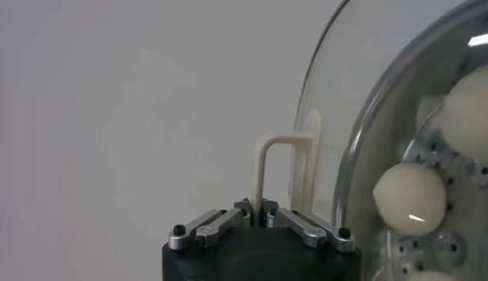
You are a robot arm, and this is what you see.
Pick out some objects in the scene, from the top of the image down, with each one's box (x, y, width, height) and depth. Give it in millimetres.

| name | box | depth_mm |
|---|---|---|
| white steamed bun | [439, 66, 49, 98] | 196 |
| white steamed bun | [373, 163, 73, 73] | 241 |

